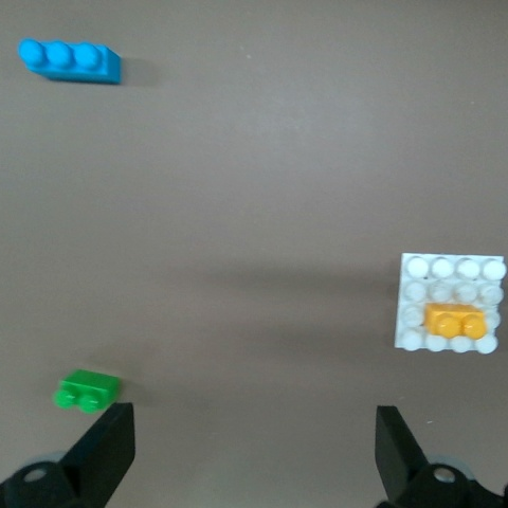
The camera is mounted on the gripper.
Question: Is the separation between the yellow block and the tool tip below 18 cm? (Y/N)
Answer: N

